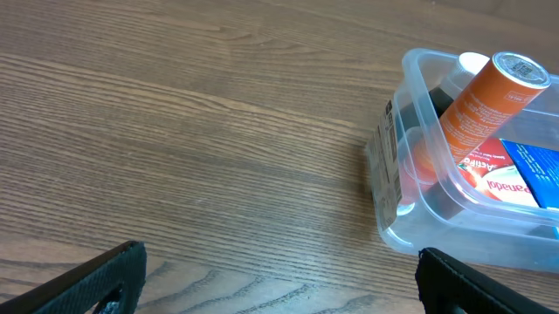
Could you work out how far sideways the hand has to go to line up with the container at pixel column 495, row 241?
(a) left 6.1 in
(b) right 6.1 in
b

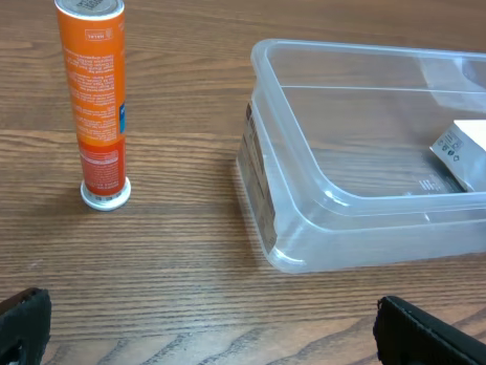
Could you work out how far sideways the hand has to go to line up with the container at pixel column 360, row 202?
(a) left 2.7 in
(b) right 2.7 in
b

